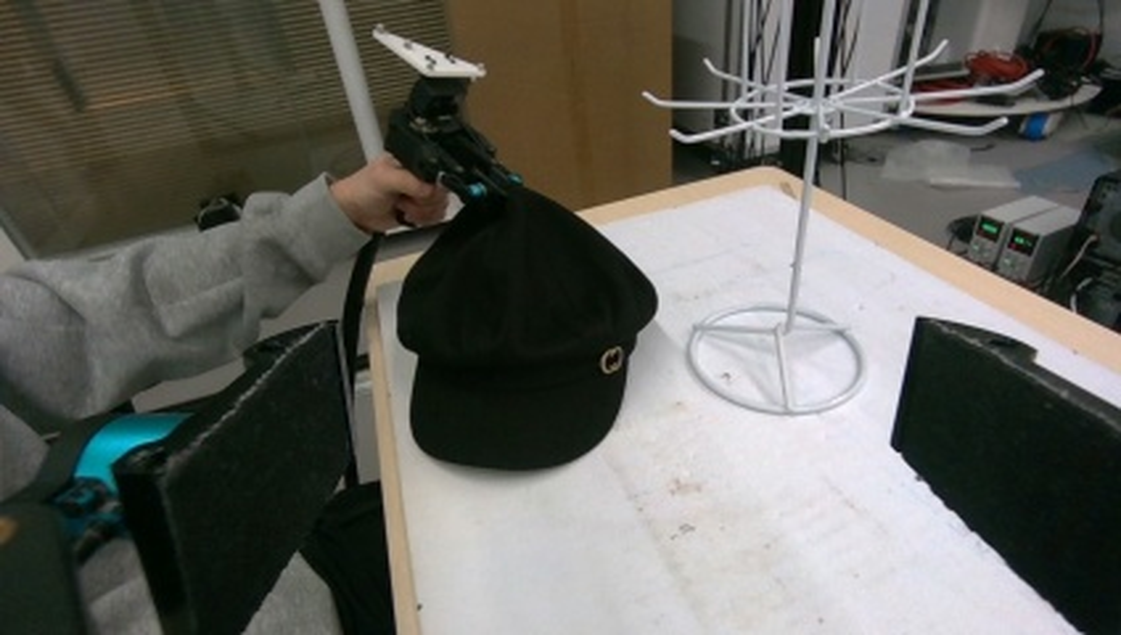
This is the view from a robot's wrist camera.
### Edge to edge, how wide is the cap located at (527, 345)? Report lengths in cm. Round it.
19 cm

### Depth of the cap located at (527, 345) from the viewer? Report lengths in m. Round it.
Around 0.40 m.

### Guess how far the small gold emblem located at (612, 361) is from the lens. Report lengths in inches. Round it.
Around 17 in.

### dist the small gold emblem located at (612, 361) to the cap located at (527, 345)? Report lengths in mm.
I'd say 69 mm.

